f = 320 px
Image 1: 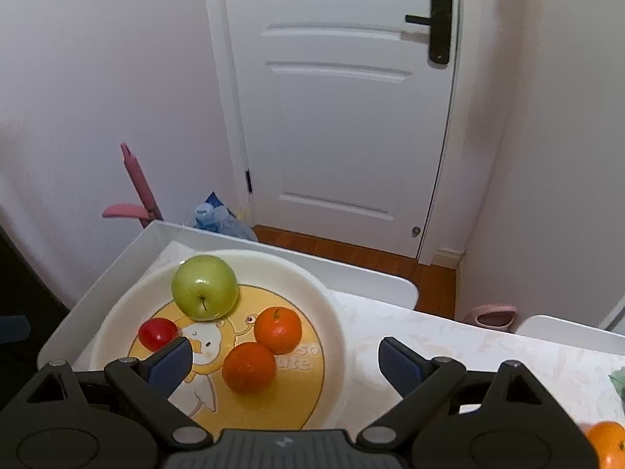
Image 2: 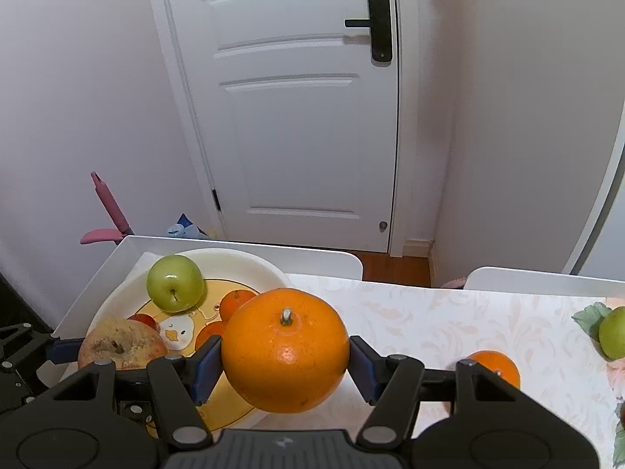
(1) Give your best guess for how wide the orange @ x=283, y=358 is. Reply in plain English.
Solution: I'd estimate 50mm.
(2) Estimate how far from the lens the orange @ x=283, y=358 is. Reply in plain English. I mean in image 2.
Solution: Depth: 112mm.
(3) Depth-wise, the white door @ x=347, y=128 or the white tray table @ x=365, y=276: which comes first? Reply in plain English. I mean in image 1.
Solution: The white tray table is nearer the lens.
